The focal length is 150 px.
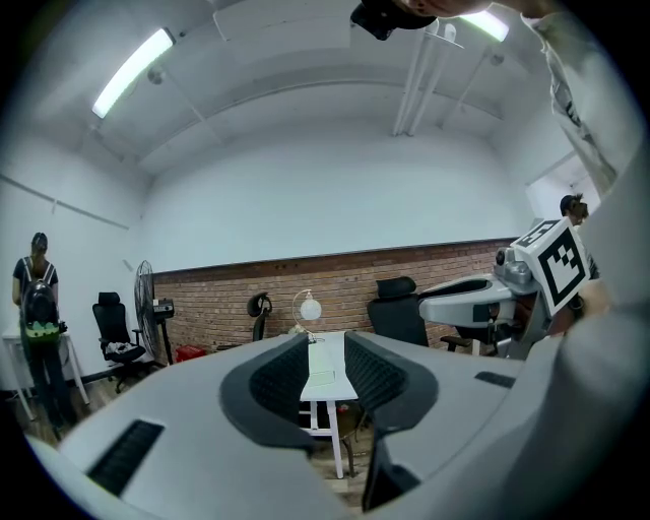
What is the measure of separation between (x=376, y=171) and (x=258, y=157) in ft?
4.05

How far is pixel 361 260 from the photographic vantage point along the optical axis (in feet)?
4.41

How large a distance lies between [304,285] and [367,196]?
973 mm

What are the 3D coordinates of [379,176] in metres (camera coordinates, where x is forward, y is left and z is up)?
(1.276, -0.490, 0.805)

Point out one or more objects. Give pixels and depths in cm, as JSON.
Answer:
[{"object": "folder", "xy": [323, 380], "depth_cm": 53.9}]

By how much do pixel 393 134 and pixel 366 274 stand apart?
62.26 inches

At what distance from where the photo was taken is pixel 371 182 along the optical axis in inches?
50.09

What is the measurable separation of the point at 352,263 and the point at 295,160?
3.801ft

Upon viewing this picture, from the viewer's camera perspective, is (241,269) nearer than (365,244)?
No

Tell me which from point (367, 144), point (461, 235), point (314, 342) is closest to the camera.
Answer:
point (314, 342)

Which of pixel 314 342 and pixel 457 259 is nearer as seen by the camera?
pixel 314 342

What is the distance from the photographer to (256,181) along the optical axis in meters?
1.35

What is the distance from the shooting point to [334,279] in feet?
4.40

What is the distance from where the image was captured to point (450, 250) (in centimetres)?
129.7

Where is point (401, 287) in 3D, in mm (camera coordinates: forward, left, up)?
(1128, -591, -203)

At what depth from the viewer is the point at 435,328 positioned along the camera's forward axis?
120.3 cm

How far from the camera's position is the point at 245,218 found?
1.31m

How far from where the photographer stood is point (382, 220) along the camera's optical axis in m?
1.23
